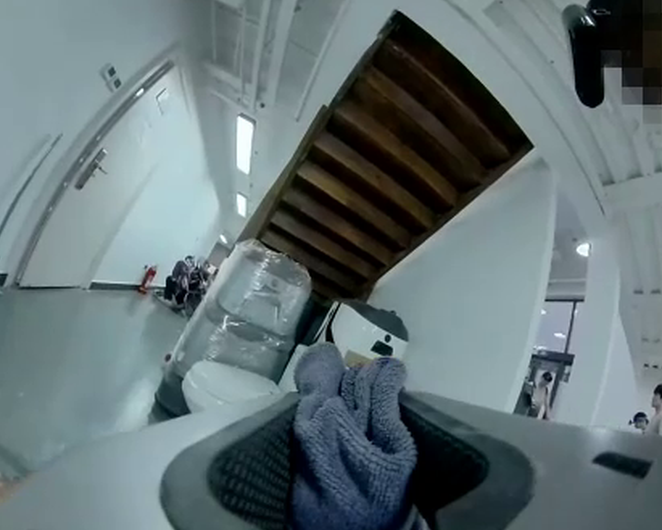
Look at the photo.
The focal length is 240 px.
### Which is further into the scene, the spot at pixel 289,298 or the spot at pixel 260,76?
spot at pixel 260,76

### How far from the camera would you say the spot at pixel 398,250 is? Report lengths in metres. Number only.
2.21

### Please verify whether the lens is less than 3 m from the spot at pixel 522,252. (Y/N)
Y.

